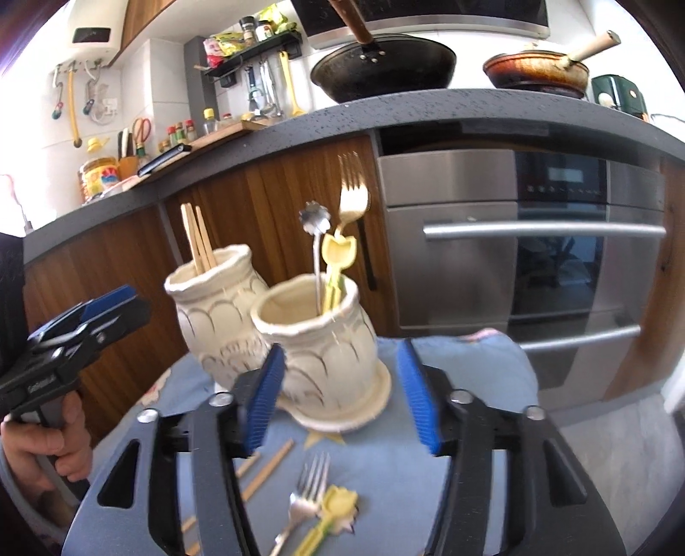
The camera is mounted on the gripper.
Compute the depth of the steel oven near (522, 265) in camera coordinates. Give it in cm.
34.9
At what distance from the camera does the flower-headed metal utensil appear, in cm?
22.3
